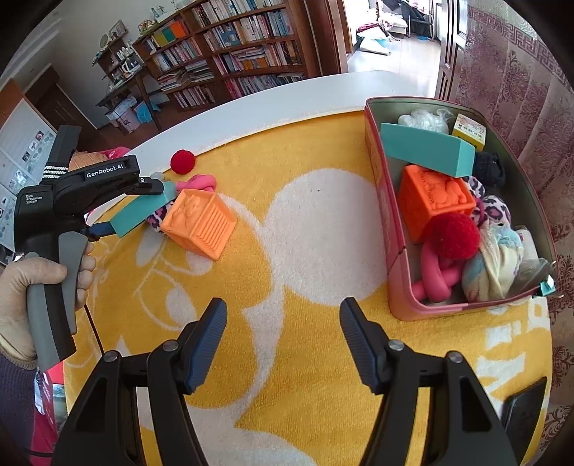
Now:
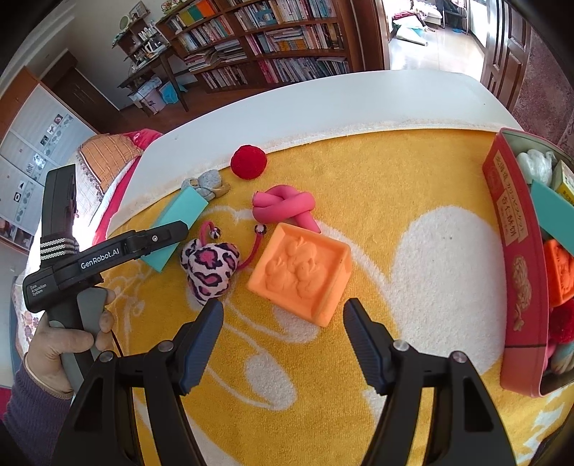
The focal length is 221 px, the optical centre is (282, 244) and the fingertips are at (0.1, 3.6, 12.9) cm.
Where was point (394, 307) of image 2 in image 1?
[265, 242]
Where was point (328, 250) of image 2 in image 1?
[205, 198]
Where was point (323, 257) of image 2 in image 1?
[202, 203]
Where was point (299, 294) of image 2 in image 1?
[185, 225]
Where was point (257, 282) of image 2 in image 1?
[166, 224]
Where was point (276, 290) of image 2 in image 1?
[174, 226]
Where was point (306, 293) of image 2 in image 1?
[189, 223]
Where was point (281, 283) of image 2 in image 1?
[177, 221]
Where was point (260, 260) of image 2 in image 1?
[170, 211]
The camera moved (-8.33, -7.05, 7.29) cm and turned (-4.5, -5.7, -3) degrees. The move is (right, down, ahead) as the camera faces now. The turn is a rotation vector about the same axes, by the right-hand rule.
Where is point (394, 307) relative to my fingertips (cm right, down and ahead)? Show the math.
Match in image 1: (265, 242)
Lens distortion: too large to triangulate
Depth by eye ≈ 15.4 cm
Right of the camera ≈ 8.9 cm
Down from the camera ≈ 5.0 cm
Offset = (right, down, depth) - fingertips = (8.9, 5.0, 15.4) - (0.1, 3.6, 12.9) = (8.8, 1.4, 2.5) cm
Between the fingers? no
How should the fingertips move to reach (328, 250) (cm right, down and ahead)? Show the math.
Match in image 1: (205, 198)
Lens distortion: too large to triangulate
Depth by eye ≈ 13.9 cm
Right of the camera = (x - centre x) · depth / focal length = (328 - 282) · 13.9 / 221 = 2.9 cm
Down from the camera = (y - centre y) · depth / focal length = (250 - 244) · 13.9 / 221 = 0.4 cm
Offset = (right, down, depth) - fingertips = (2.9, 0.4, 13.9) - (0.1, 3.6, 12.9) = (2.8, -3.2, 1.0) cm
Between the fingers? no
